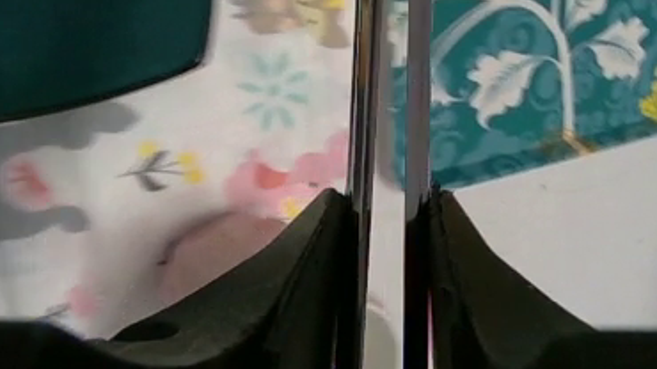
If you pull the teal floral tray at <567, 55> toward the centre of the photo, on which side of it are you, right or left?
Left.

Hit the plate at <89, 18> sideways toward the farthest side edge of the frame. Which way is that, left or right?
Right.

